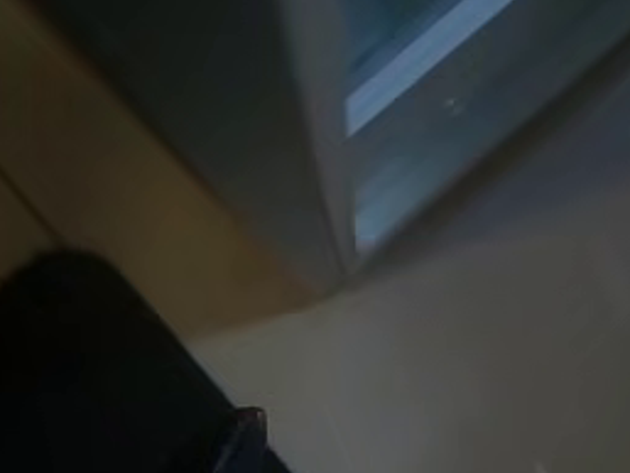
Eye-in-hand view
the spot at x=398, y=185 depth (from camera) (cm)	56.3
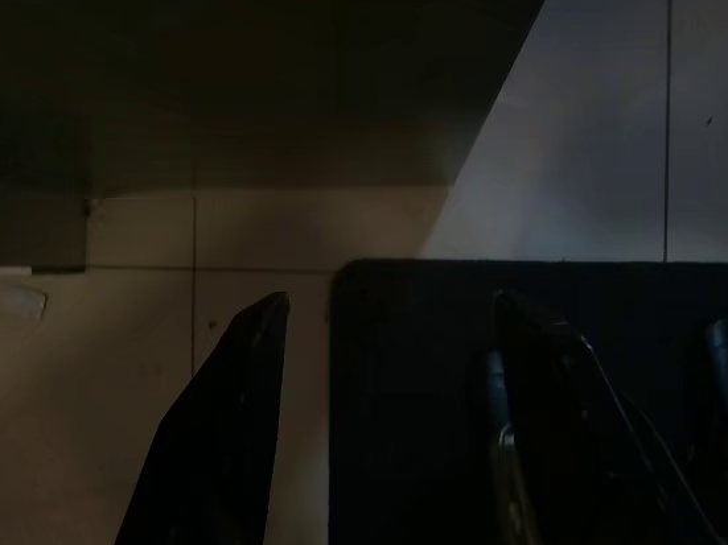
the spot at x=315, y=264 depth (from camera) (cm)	65.8
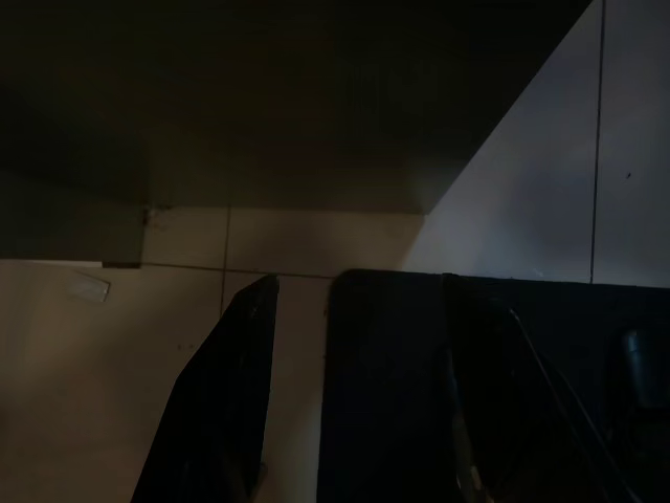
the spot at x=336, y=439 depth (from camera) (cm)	66.5
